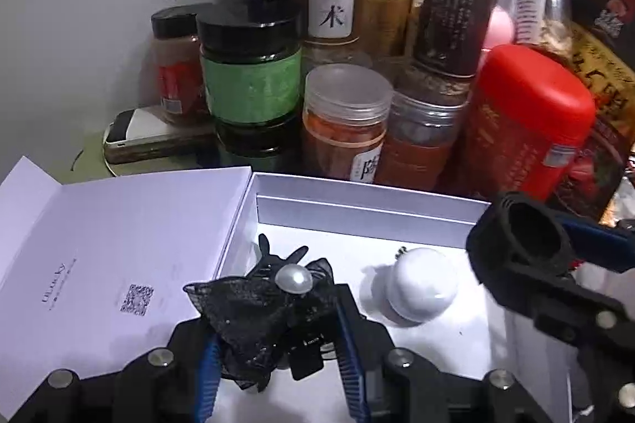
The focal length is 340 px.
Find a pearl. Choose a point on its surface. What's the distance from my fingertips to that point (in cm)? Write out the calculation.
Where the fingertips would meet: pixel (280, 289), depth ≈ 13.1 cm
Pearl: pixel (293, 279), depth ≈ 10.0 cm
Ahead = object depth - fingertip depth = 10.0 - 13.1 = -3.1 cm
Right of the fingertips ≈ 0.4 cm
Down from the fingertips ≈ -1.1 cm
Straight-line distance = sqrt(ahead^2 + right^2 + down^2) = sqrt((-3.1)^2 + 0.4^2 + (-1.1)^2) = 3.3 cm
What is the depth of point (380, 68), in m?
0.245
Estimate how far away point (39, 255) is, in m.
0.236
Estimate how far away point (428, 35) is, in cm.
19.9
